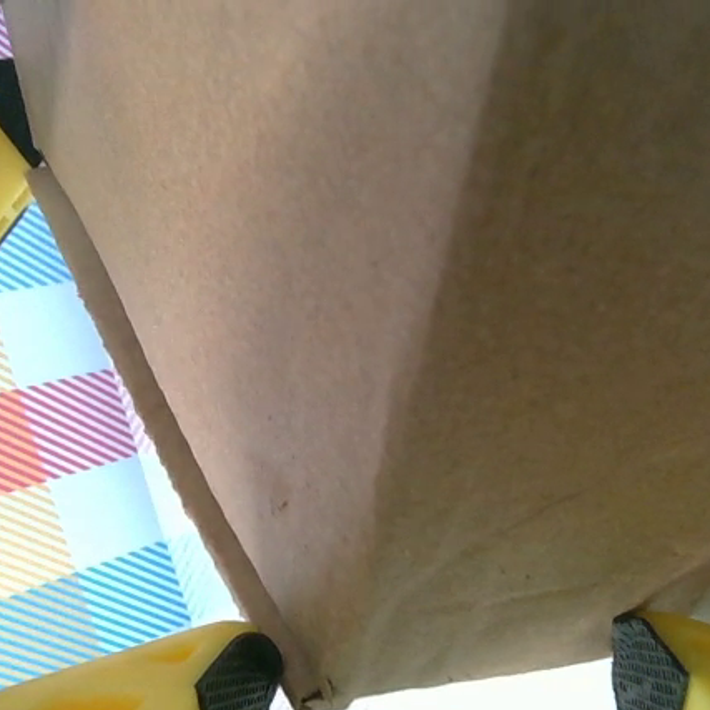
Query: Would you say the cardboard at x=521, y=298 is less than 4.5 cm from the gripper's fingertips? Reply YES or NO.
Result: NO.
